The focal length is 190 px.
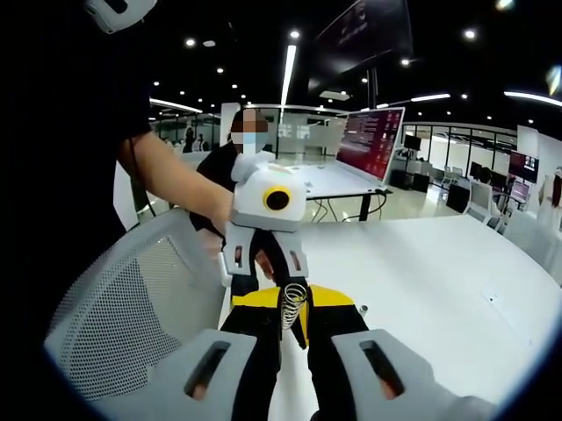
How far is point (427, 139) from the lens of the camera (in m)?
4.541

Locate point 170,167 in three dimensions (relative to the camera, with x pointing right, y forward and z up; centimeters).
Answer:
(-19.6, 26.2, 6.6)

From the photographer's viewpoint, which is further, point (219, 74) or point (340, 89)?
point (340, 89)

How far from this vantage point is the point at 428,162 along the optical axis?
14.127 feet

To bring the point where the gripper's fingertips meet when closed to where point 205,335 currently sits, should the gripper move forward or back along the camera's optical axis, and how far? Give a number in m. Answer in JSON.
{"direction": "back", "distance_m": 0.071}

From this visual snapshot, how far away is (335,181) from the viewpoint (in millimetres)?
537

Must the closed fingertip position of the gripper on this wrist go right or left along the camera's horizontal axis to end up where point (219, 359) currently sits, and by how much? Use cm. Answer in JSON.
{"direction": "left", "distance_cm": 2.9}

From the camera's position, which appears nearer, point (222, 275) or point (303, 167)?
point (222, 275)

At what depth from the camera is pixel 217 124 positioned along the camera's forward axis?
514.1cm

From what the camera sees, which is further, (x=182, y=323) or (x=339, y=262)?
(x=339, y=262)

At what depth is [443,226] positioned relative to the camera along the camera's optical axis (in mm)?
578

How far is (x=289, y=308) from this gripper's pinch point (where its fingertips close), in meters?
0.012

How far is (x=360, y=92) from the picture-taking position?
4217 mm

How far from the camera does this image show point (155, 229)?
0.723 feet

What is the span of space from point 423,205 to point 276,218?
14.321 ft

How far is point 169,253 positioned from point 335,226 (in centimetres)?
48.6

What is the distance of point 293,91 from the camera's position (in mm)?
4692

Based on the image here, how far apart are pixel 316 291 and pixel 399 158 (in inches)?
215.20

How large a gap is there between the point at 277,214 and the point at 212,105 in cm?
619.0

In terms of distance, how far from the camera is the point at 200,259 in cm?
30.0

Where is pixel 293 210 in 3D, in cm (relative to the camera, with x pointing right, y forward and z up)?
(0.5, 18.8, -0.2)

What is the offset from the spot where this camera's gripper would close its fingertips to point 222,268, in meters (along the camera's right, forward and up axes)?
(-0.067, 0.037, 0.004)

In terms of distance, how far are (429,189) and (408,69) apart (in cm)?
338.8

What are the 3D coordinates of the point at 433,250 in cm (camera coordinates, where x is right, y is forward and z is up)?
(44.1, 43.3, -13.1)

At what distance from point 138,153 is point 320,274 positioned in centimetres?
42.8

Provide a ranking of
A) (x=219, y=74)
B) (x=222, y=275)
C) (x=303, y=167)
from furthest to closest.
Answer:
1. (x=219, y=74)
2. (x=303, y=167)
3. (x=222, y=275)

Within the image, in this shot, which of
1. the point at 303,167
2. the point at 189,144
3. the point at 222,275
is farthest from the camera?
the point at 189,144
